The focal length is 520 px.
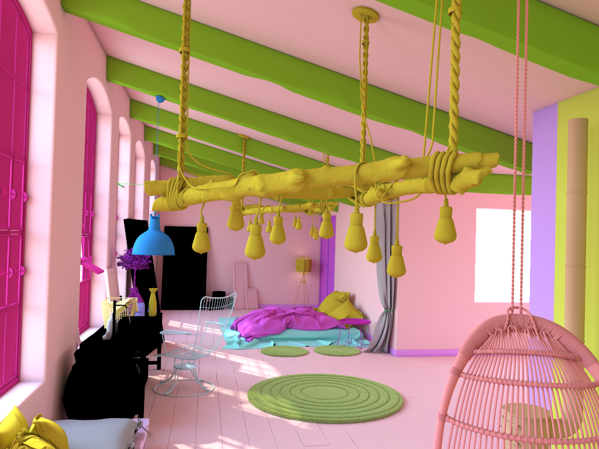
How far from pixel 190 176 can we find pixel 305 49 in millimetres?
10069

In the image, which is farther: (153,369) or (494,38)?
(153,369)

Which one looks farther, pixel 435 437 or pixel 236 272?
pixel 236 272

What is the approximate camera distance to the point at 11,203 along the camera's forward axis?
395 centimetres

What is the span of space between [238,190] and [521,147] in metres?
3.62

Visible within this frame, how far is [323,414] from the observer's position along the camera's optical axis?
5598 millimetres

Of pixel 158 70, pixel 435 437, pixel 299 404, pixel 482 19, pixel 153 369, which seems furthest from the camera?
pixel 153 369

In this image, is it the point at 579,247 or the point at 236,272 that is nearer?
the point at 579,247

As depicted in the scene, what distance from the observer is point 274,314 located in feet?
35.1

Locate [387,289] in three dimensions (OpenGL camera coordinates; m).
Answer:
(1.50, -1.01, -8.83)

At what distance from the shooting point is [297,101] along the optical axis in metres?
5.99

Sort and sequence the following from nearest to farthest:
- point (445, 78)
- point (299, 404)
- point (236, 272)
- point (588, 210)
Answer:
point (588, 210)
point (445, 78)
point (299, 404)
point (236, 272)

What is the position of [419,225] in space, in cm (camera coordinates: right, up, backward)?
(204, 9, -886)

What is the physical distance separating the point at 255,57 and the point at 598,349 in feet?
11.8

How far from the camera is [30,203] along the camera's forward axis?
4.27 metres

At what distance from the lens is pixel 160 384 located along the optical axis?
6743mm

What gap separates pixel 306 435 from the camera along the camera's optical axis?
5111mm

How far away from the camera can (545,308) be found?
4.17 metres

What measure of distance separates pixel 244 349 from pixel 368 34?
658cm

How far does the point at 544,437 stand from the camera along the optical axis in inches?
132

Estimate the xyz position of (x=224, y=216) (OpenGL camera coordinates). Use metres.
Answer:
(-2.06, 0.40, -14.24)

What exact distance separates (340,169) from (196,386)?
5.16m

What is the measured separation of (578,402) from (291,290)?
1248cm
